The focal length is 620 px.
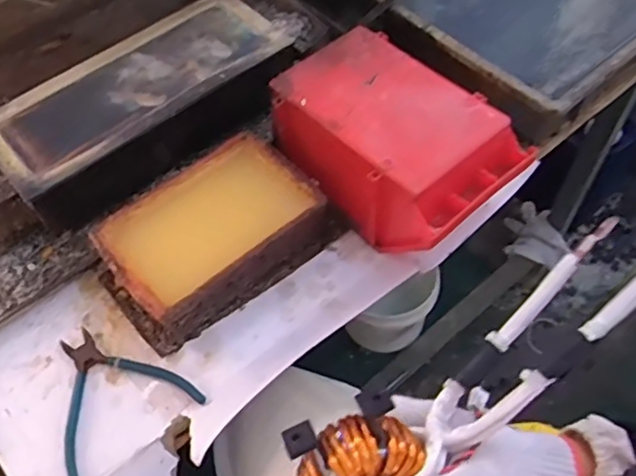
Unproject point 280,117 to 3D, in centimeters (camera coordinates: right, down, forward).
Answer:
(-3.9, -12.5, 63.9)

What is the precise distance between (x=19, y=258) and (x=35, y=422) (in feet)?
0.602

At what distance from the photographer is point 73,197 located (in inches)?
25.65

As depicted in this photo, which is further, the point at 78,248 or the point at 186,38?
the point at 186,38

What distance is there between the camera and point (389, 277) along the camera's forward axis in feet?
2.038

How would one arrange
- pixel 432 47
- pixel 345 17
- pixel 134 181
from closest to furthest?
1. pixel 134 181
2. pixel 432 47
3. pixel 345 17

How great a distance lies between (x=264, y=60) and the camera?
684 millimetres

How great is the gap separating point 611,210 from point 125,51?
1515mm

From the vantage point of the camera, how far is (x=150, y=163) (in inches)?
27.22

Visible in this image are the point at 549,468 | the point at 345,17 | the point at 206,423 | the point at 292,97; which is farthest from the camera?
the point at 345,17

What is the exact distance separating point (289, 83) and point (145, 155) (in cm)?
18.6

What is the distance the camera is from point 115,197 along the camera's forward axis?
68.2cm

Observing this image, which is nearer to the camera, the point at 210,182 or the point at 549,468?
the point at 549,468

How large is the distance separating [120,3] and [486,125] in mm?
578

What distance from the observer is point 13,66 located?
83.8cm

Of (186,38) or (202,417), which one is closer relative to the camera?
(202,417)

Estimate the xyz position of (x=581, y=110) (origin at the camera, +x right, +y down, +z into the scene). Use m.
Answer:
(0.325, -0.157, 0.769)

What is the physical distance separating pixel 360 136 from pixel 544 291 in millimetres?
251

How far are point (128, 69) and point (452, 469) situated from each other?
550 mm

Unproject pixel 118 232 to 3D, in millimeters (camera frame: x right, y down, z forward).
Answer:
(-192, -6, 595)

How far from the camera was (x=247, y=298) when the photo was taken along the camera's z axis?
2.009ft

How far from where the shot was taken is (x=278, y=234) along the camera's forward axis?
23.05 inches

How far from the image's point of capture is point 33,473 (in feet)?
1.737
